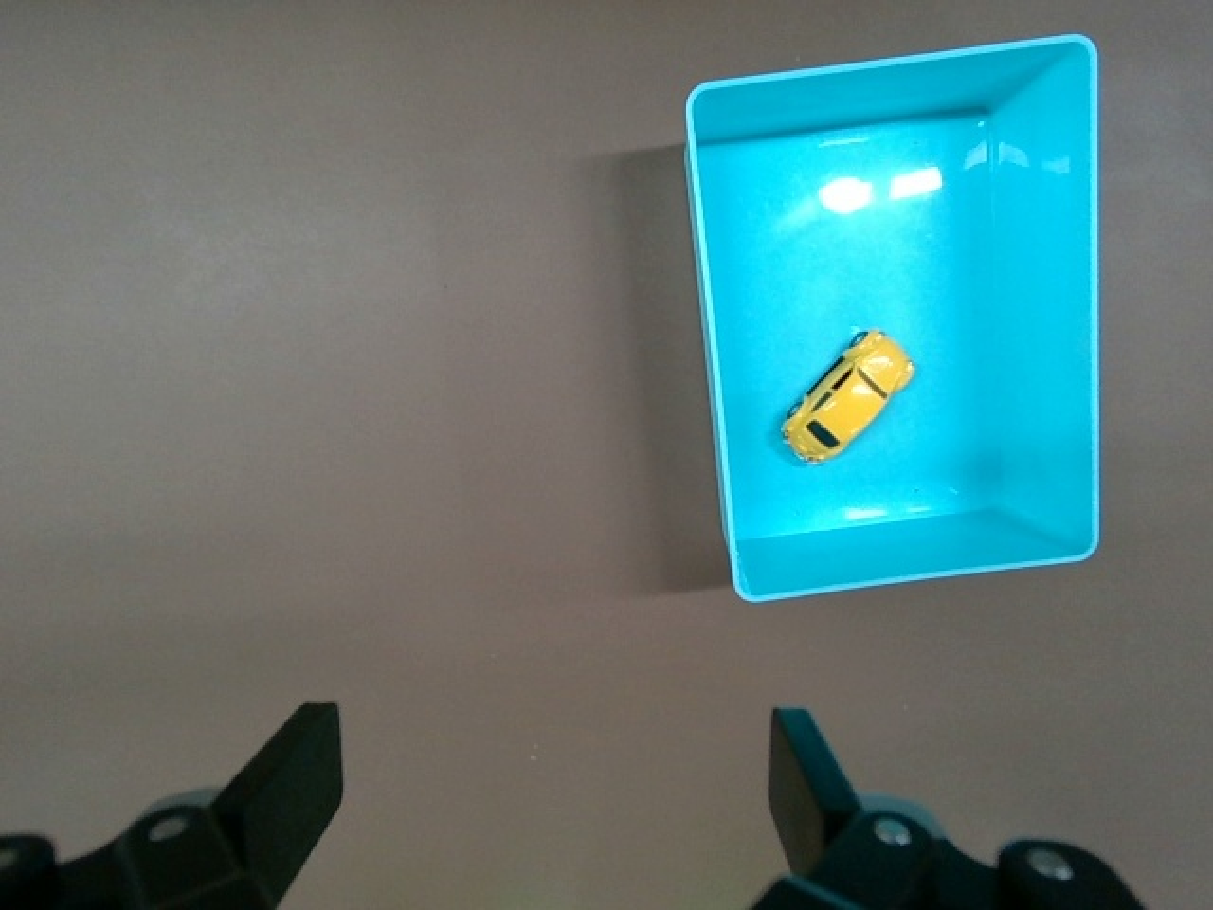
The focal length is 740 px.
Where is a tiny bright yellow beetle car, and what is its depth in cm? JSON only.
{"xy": [874, 368], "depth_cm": 52.4}
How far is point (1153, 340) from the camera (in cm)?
55.1
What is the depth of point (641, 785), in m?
0.61
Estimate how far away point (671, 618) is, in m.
0.59
